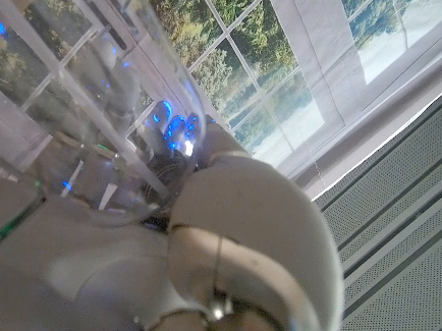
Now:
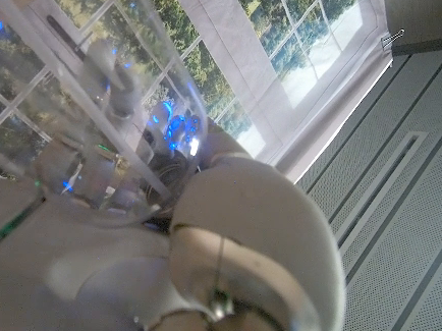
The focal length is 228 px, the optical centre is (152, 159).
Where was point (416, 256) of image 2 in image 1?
out of view
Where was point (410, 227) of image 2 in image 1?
out of view
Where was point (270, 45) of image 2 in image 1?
[353, 2]
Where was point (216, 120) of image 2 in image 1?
[269, 95]
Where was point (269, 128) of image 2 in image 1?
[332, 106]
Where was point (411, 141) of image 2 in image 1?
out of view
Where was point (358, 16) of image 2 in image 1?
out of view
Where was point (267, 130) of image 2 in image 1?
[329, 108]
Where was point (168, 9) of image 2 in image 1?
out of view
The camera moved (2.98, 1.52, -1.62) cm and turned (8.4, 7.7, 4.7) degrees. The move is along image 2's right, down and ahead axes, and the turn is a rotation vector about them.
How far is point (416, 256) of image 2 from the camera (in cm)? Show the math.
Match in image 1: out of view, so can't triangulate
Depth ≈ 97.7 cm
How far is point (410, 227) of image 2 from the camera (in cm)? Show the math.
Match in image 1: out of view, so can't triangulate
Depth ≈ 104.0 cm
